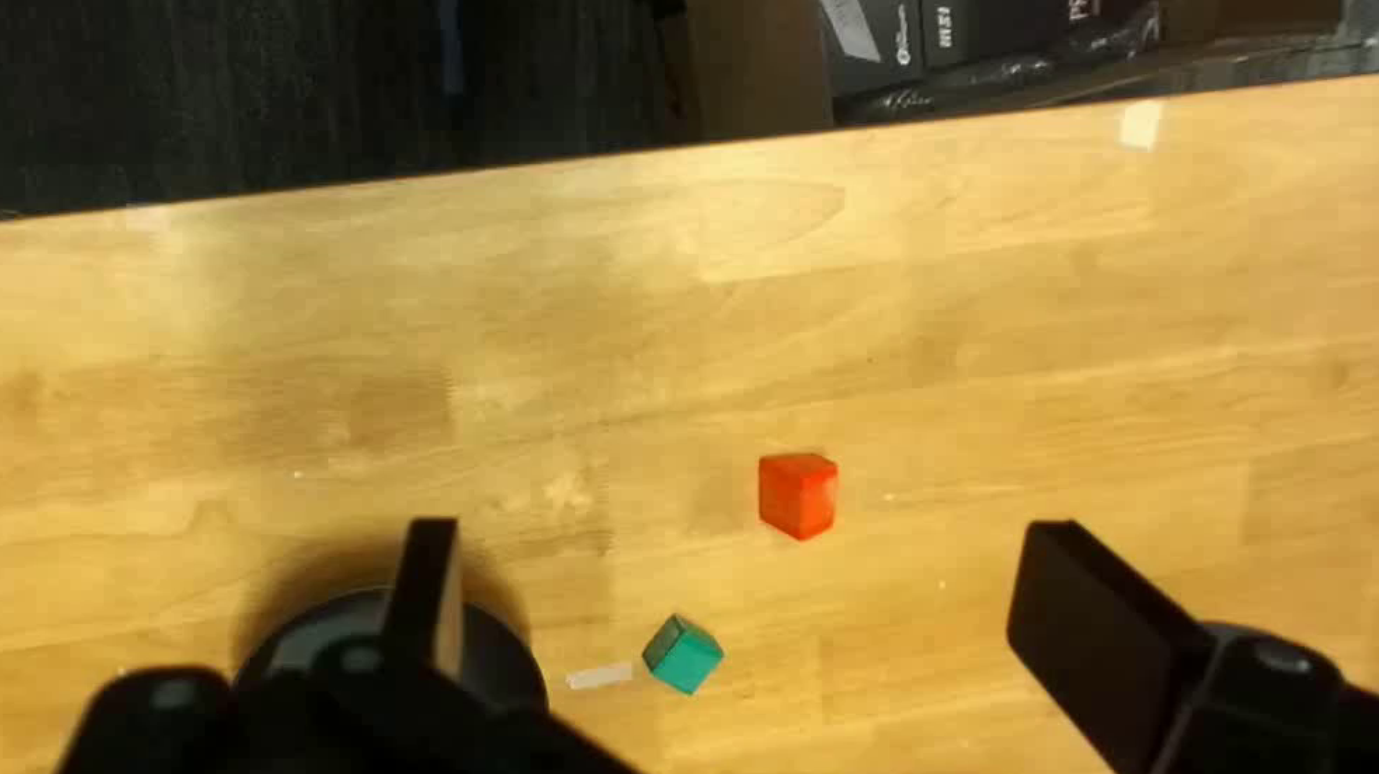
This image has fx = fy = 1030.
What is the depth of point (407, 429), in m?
0.555
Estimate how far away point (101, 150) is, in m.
1.447
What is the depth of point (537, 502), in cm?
57.8
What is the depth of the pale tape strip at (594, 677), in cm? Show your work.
Physical size ≈ 4.2 cm
Edges: (566, 683), (633, 670)
Size in pixels = sqrt((633 - 566)^2 + (683 - 670)^2) = 68 px
Depth = focal length * physical size / size in pixels = 1030 * 4.2 / 68 = 63.6 cm
